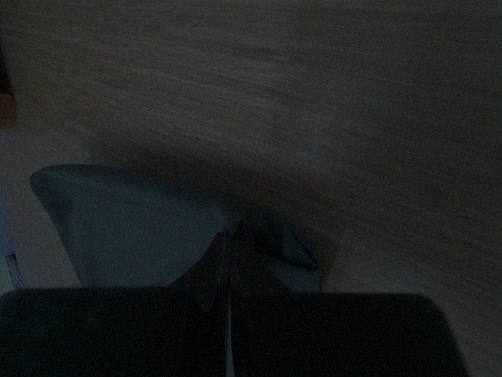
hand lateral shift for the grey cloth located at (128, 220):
73 mm to the left
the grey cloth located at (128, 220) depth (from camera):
225 mm
